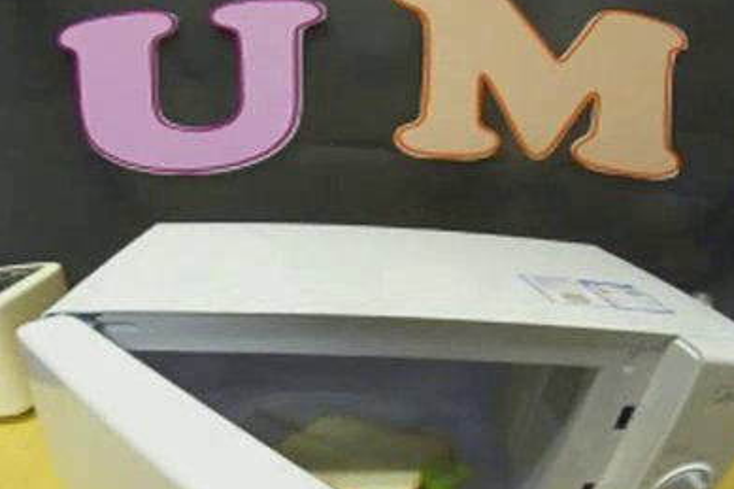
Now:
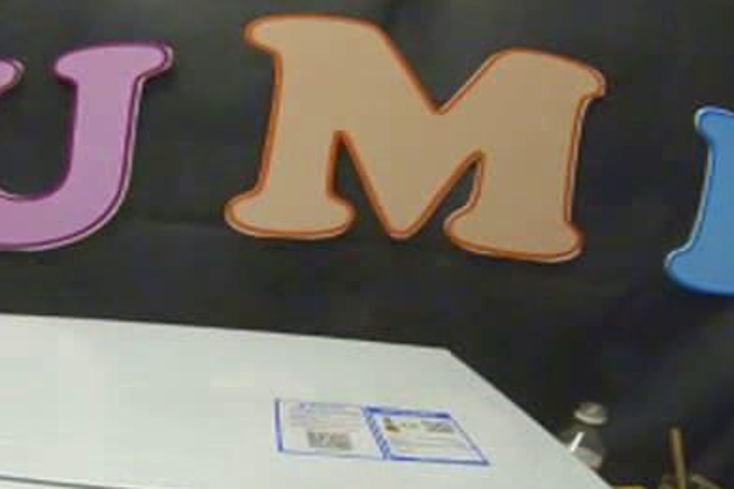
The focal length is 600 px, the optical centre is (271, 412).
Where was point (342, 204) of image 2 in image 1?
[490, 132]
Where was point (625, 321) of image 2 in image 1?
[717, 230]
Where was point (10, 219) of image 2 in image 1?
[186, 148]
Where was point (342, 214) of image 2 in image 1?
[490, 140]
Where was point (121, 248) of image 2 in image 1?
[293, 170]
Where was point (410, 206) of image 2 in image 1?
[543, 134]
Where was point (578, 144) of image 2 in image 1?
[670, 87]
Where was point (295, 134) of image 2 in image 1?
[446, 76]
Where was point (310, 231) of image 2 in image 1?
[466, 153]
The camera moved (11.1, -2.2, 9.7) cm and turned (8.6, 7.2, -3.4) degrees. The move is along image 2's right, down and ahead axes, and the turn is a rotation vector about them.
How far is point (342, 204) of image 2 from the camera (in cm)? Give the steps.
Match in image 1: (490, 132)
Lens distortion: too large to triangulate
Estimated depth ≈ 53.4 cm
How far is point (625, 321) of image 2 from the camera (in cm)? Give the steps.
Match in image 1: (717, 230)
Lens distortion: too large to triangulate
Estimated depth ≈ 56.9 cm
